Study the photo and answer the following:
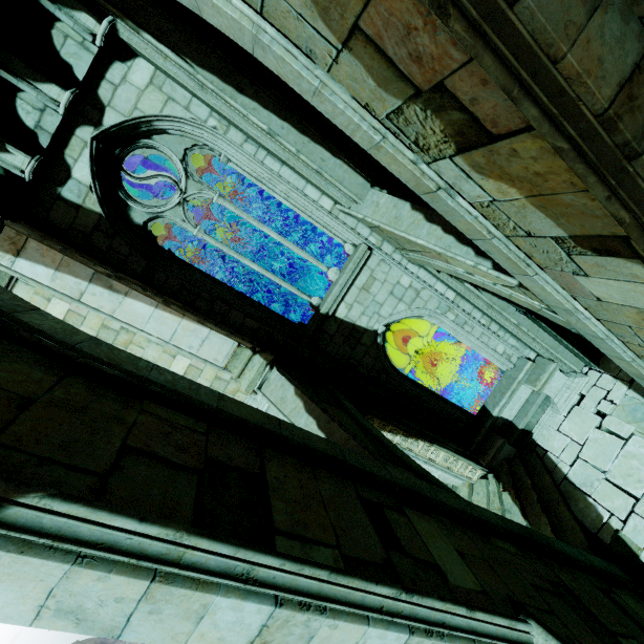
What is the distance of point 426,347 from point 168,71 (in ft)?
47.7

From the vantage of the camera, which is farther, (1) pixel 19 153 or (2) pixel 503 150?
(1) pixel 19 153

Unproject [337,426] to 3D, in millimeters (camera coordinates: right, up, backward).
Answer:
(279, -1888, -6129)

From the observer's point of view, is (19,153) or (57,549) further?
(19,153)

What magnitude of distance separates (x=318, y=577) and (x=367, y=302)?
20.4ft

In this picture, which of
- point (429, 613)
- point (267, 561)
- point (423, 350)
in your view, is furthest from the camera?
point (423, 350)

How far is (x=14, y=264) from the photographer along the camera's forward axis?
5710 mm

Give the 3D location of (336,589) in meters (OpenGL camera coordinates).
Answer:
(0.11, -2.06, -2.61)

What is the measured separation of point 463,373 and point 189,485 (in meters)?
13.8

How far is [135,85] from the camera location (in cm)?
580

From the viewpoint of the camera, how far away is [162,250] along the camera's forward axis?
6.93 m

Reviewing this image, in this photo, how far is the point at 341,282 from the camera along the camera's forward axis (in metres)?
7.63

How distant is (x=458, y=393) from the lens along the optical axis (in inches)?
562

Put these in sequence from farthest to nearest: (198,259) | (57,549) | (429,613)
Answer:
(198,259), (429,613), (57,549)

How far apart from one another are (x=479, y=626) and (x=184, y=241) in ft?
25.4

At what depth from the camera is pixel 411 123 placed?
298 cm

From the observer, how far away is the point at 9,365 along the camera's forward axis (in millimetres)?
2705

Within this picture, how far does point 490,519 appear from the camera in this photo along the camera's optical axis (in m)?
5.48

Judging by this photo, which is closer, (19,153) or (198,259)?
(19,153)

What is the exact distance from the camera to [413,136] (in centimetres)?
315

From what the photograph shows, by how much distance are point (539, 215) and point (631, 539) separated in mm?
8564

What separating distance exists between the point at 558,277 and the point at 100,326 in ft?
25.9

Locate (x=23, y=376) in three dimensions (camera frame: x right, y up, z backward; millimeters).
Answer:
(-2388, -428, -2687)
